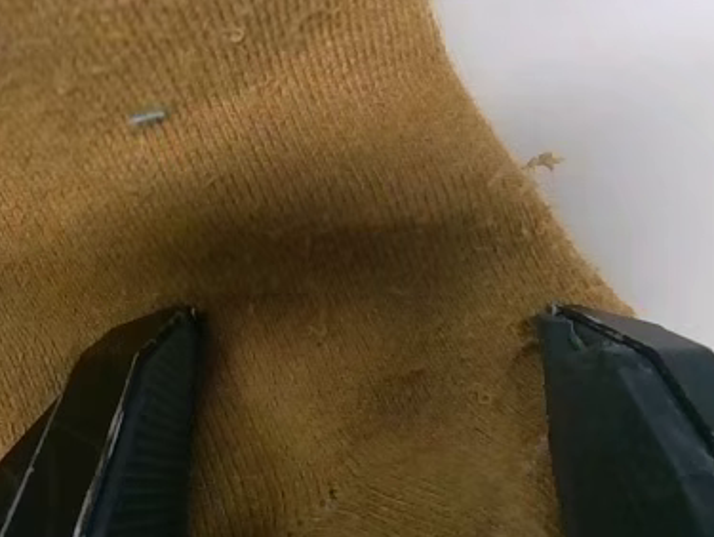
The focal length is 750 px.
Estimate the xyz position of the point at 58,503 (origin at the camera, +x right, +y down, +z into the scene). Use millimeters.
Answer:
(-25, 20, 61)

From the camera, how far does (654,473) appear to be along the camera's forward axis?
7.0cm

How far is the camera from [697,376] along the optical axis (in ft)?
0.24

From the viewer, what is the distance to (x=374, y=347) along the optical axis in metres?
0.10

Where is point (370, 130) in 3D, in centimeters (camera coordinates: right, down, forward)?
(0.2, -1.8, 9.8)

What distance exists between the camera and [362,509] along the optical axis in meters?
0.09

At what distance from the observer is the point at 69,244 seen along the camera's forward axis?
0.299 feet

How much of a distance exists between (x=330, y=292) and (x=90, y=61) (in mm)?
41

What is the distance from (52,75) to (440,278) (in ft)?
0.18

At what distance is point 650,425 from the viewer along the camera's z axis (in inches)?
2.79

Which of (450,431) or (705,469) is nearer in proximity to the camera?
(705,469)

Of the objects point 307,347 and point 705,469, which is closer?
point 705,469

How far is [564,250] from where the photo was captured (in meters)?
0.10

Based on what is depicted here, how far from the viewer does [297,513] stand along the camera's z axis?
90 mm

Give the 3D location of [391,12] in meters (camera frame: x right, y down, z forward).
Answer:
(0.004, -0.034, 0.099)

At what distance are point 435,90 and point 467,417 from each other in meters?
0.04

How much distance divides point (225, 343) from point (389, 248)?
0.081ft

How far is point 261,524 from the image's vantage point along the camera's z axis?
9.0cm

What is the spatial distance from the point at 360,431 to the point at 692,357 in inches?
1.54

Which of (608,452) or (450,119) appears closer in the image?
(608,452)
